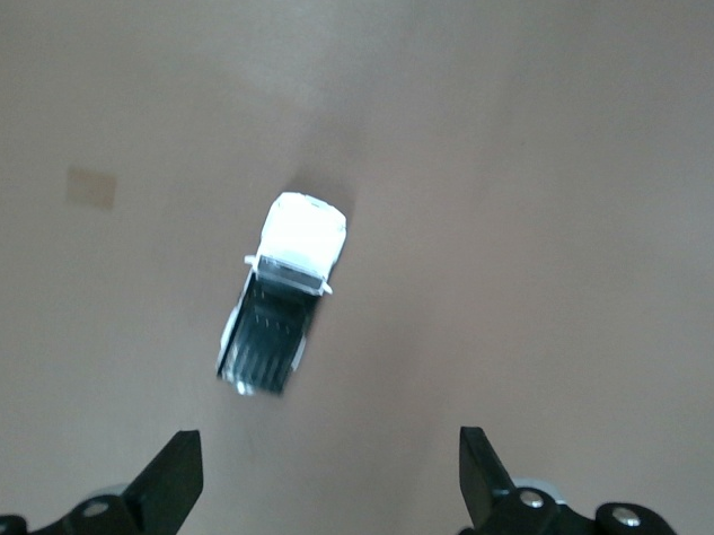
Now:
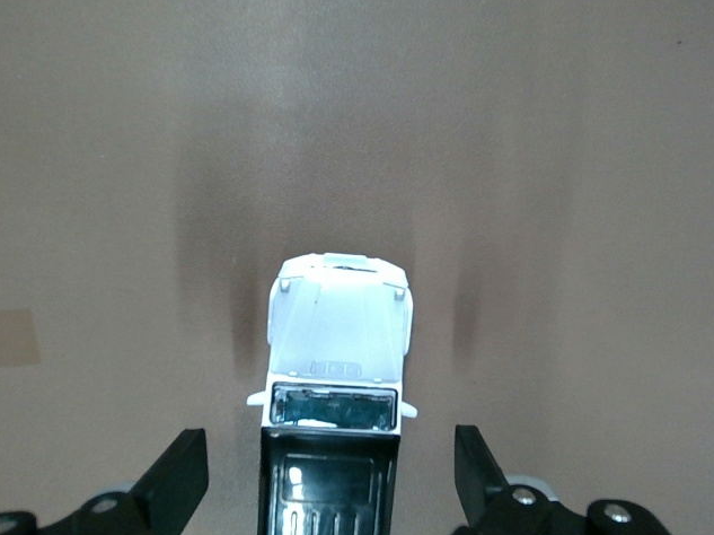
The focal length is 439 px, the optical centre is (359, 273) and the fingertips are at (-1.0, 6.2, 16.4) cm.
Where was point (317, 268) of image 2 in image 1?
[299, 201]
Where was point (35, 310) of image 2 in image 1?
[120, 178]
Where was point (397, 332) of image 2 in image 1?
[333, 248]
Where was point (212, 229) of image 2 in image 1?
[244, 163]
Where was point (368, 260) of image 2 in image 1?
[327, 205]
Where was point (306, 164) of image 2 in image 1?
[308, 143]
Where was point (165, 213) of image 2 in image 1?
[218, 147]
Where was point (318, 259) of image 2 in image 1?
[301, 197]
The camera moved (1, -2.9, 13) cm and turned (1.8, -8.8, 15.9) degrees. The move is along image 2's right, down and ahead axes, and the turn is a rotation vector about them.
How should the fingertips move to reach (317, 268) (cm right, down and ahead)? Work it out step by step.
In image 1: (299, 201)
Lens distortion: small
With the camera's turn undone = (299, 201) rotated by (-1.8, 8.8, -15.9) degrees = (351, 225)
Shift in y = 225 - 268 = -43 px
Pixels from centre = 225 - 273 = -48 px
Depth = (focal length * move down - pixels from centre * move ahead) / shift = (439 * (-2.9) - (-48) * 13) / (-43) = (-1273.1 - (-624)) / (-43) = -649.1 / (-43) = 15.1 cm
Right of the camera = (x - centre x) * depth / focal length = (317 - 359) * 15.1 / 439 = -1.4 cm
Down from the camera = (y - centre y) * depth / focal length = (268 - 273) * 15.1 / 439 = -0.2 cm
From the fingertips = (right, down, depth) - fingertips = (-1.4, -0.2, 15.1) - (-1.0, 6.2, 16.4) = (-0.4, -6.4, -1.3) cm
Is that point where the fingertips would close? no
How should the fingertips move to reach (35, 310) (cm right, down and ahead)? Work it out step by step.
In image 1: (120, 178)
Lens distortion: small
With the camera's turn undone = (120, 178) rotated by (-1.8, 8.8, -15.9) degrees = (188, 253)
Shift in x = 188 - 35 = 153 px
Pixels from centre = 188 - 359 = -171 px
Depth = (focal length * move right - pixels from centre * move ahead) / shift = (439 * 1 - (-171) * 13) / 153 = (439 - (-2223)) / 153 = 2662 / 153 = 17.4 cm
Right of the camera ≈ -13.0 cm
Down from the camera ≈ 1.5 cm
From the fingertips = (right, down, depth) - fingertips = (-13.0, 1.5, 17.4) - (-1.0, 6.2, 16.4) = (-12.0, -4.7, 1.0) cm
Is that point where the fingertips would close? no
